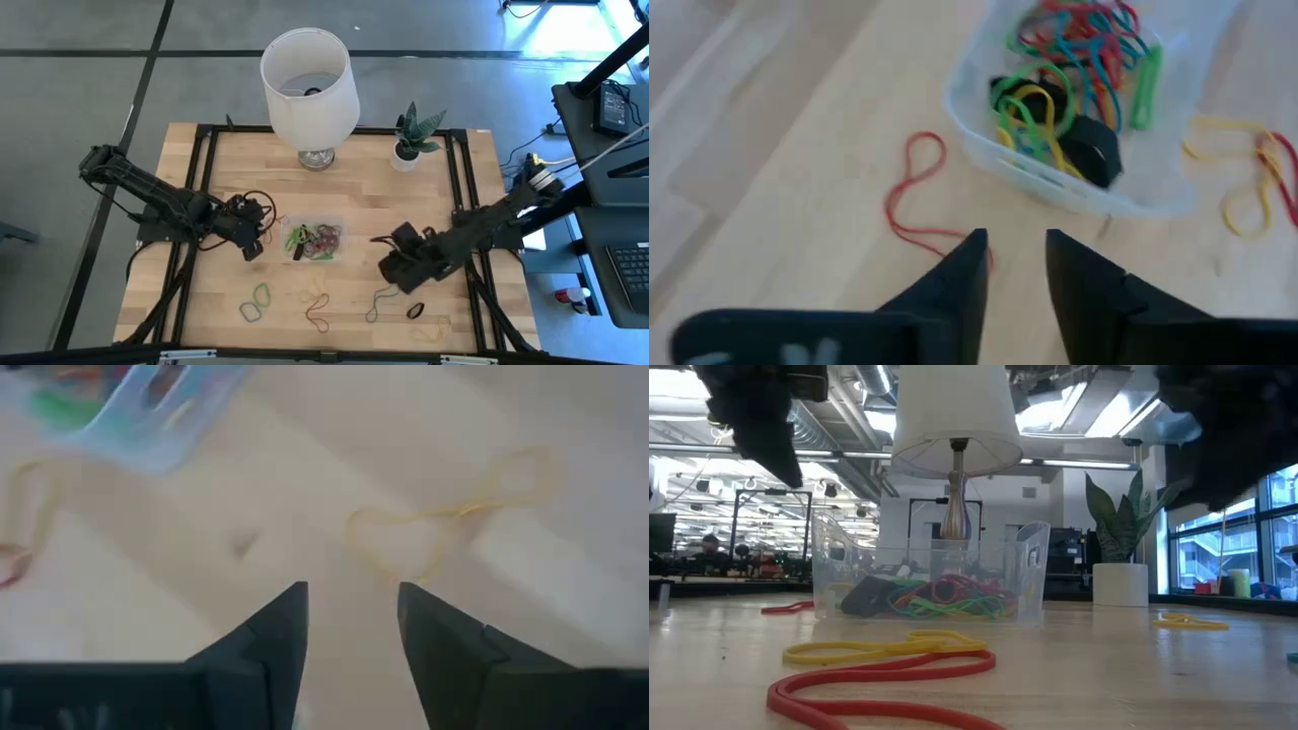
the point at x=583, y=639 distance from lens: 20.2 centimetres
the point at x=200, y=427 → the point at x=309, y=491 length: 8.9 centimetres
the point at x=309, y=491 depth: 21.9 centimetres
distance between the point at x=168, y=430 and the point at x=583, y=639: 30.2 centimetres
the point at x=388, y=458 distance from the point at x=450, y=383: 6.6 centimetres
